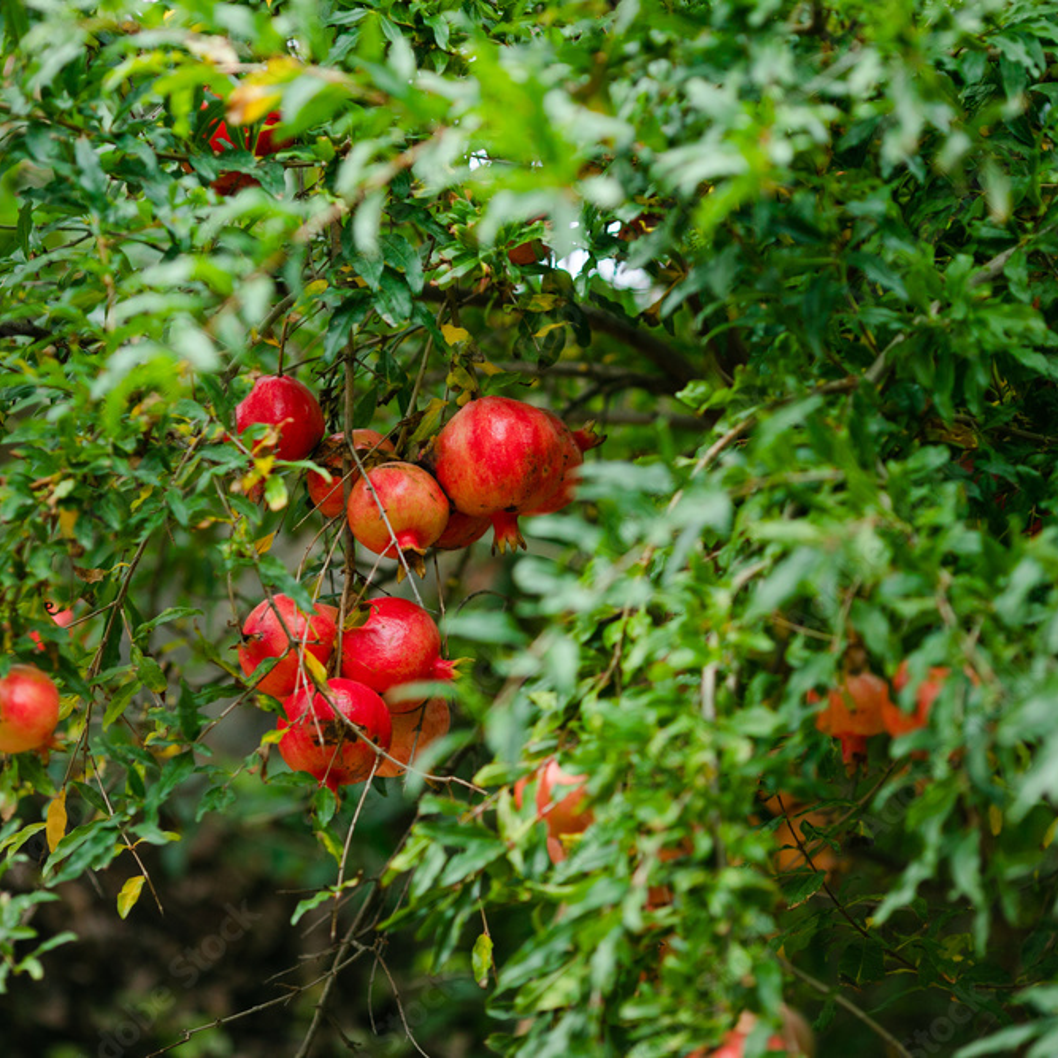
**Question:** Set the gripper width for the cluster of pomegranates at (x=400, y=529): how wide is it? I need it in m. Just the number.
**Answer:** 0.196

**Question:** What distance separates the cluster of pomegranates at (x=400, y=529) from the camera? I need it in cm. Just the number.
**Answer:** 103.1

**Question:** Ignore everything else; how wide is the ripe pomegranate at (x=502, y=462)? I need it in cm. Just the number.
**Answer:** 8.4

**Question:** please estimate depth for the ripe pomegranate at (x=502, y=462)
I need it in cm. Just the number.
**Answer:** 102.0

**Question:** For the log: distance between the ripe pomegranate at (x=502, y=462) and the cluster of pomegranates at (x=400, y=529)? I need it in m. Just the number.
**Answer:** 0.079

